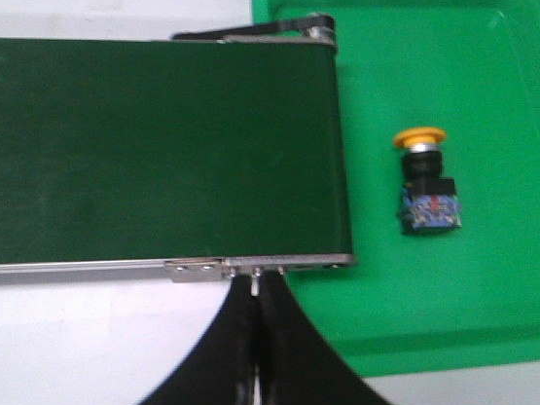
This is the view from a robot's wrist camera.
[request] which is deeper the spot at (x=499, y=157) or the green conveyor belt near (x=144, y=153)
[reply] the spot at (x=499, y=157)
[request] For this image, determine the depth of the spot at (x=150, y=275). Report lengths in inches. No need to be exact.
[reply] 13 in
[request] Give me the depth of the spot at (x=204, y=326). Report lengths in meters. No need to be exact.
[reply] 0.33 m
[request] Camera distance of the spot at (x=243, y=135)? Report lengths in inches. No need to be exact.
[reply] 12 in
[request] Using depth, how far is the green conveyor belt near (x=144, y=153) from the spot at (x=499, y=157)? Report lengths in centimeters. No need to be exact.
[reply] 29 cm
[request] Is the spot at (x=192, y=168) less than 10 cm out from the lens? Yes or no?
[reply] no
